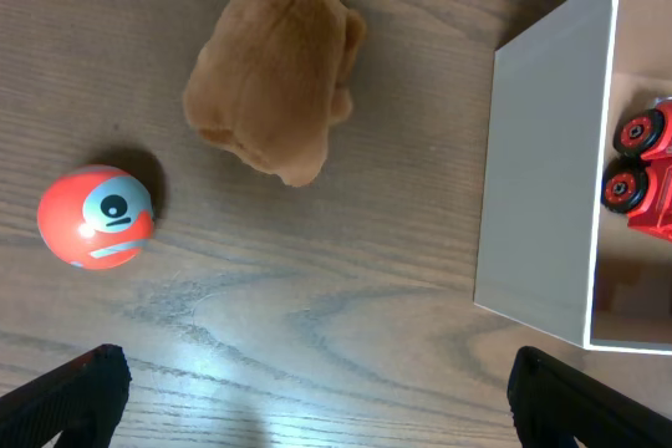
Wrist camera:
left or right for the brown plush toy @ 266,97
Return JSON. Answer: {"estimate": "left"}
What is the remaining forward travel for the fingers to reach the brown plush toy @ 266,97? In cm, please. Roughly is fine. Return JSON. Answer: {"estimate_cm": 14}
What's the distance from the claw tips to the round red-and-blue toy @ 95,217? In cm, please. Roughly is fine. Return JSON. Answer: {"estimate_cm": 16}
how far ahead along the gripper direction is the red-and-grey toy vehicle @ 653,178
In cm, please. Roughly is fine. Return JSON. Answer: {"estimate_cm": 18}
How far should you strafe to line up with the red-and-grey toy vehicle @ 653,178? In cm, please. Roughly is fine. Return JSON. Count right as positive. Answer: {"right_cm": 23}
